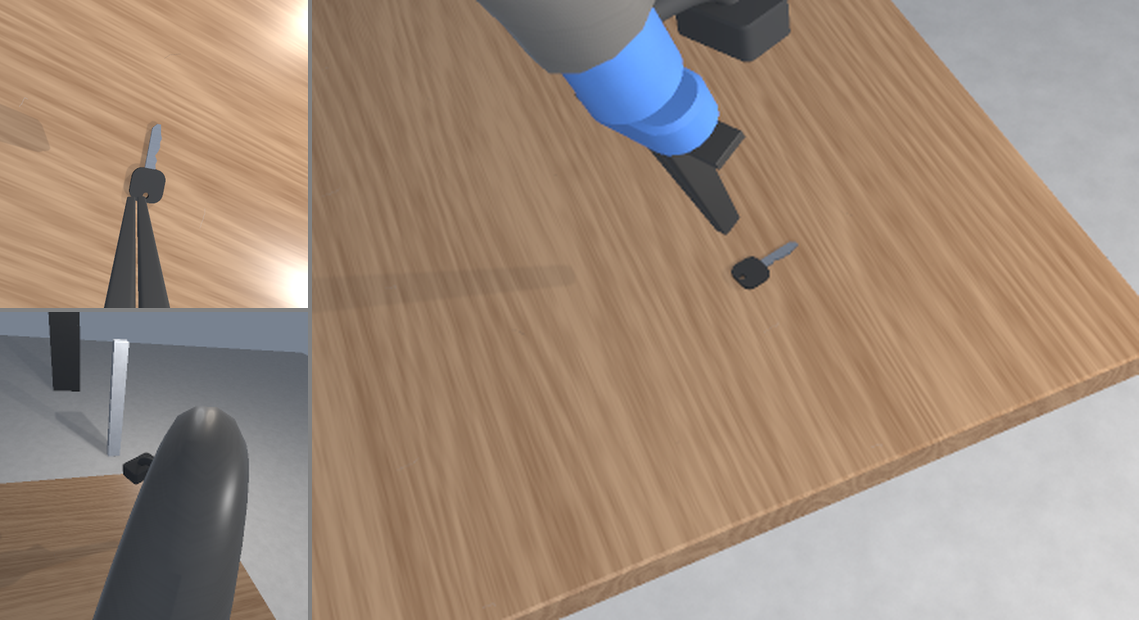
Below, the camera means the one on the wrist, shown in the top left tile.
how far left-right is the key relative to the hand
For the key: 0.008 m right.
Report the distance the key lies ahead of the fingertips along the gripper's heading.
0.045 m in the pointing direction.
